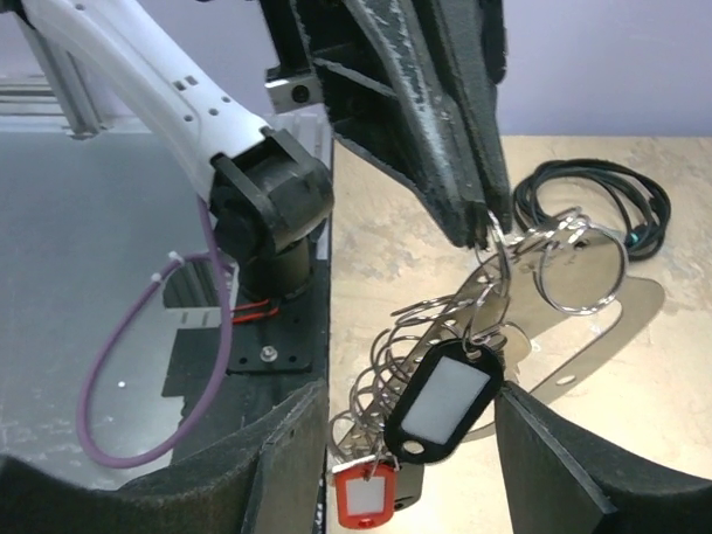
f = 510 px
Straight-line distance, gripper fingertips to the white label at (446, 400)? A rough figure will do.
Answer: The white label at (446, 400) is 2 centimetres away.
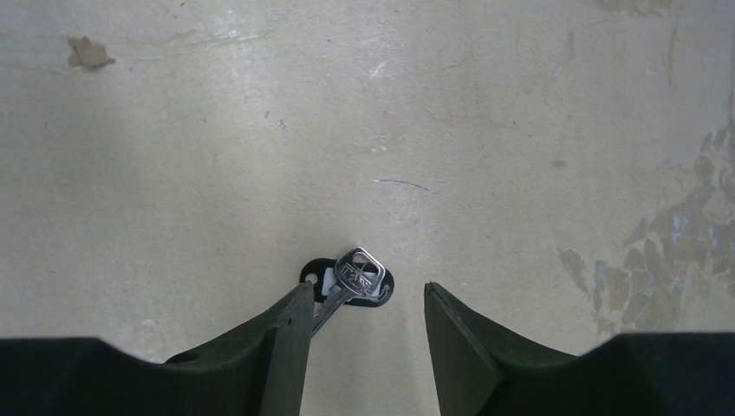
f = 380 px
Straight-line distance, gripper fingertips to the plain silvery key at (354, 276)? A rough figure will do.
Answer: The plain silvery key at (354, 276) is 4 centimetres away.
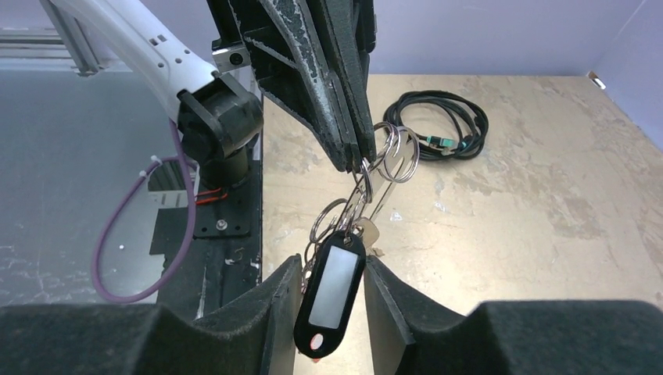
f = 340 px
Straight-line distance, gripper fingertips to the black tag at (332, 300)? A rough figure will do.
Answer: The black tag at (332, 300) is 2 centimetres away.
